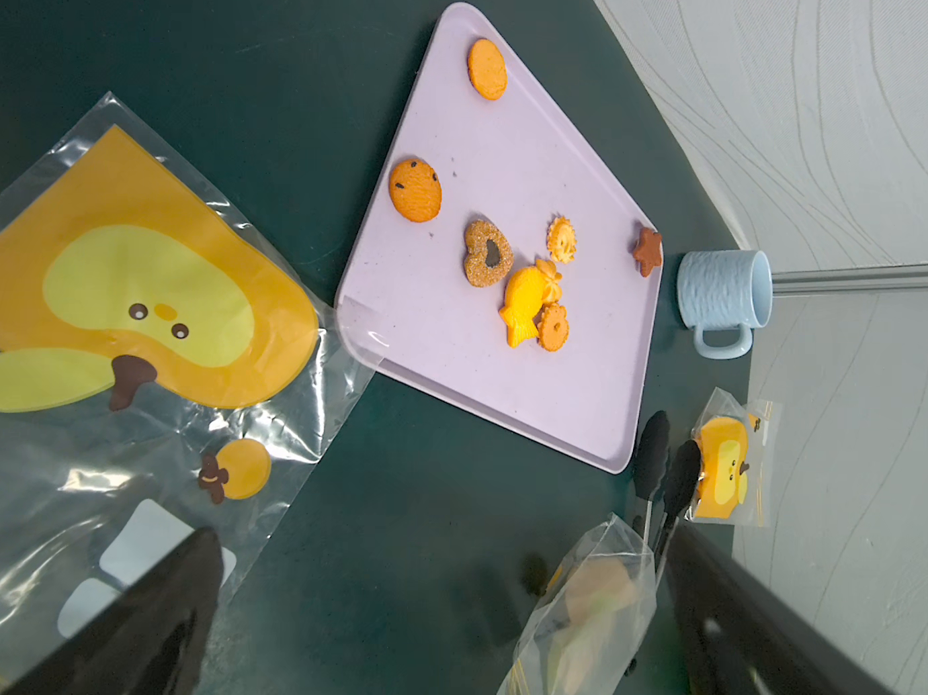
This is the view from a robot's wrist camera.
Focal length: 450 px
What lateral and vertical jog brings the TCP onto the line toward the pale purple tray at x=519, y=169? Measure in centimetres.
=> Right: 6.6 cm; up: 0.8 cm
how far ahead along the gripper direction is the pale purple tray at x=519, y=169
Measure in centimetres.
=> 33.2 cm
